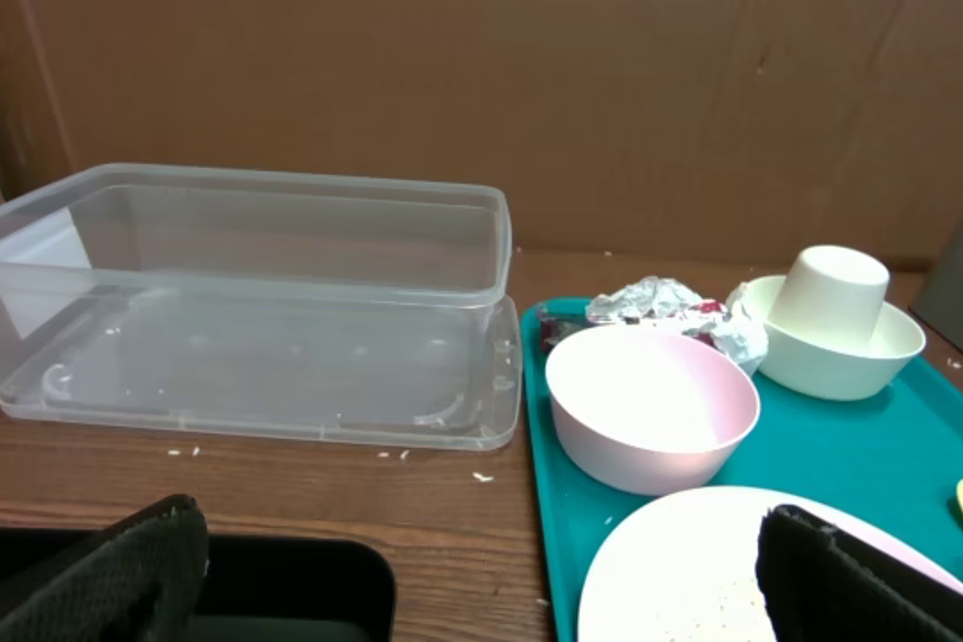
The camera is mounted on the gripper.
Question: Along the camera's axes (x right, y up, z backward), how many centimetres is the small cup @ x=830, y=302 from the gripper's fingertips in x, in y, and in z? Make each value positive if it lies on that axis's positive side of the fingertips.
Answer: (23.1, 4.8, -28.8)

